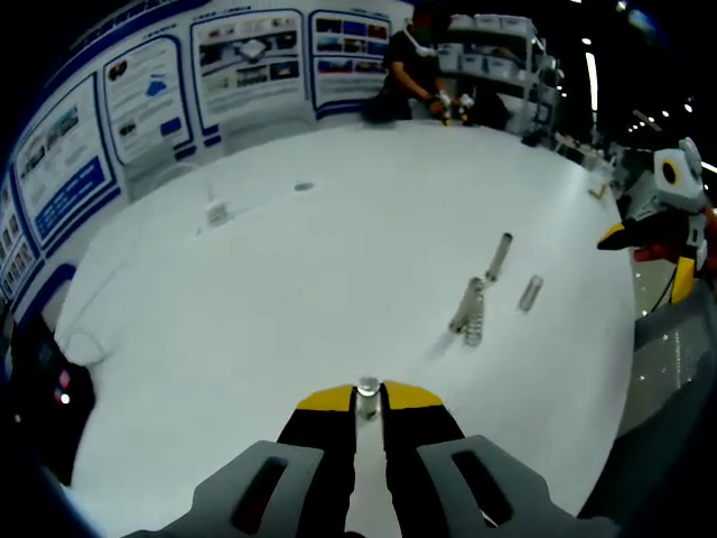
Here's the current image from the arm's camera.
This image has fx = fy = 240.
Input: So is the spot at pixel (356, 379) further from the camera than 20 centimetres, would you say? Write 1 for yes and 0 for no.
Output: 0
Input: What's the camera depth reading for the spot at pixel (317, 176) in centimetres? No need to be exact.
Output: 46 centimetres
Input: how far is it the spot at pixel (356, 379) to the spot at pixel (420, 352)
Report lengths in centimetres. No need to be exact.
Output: 6 centimetres
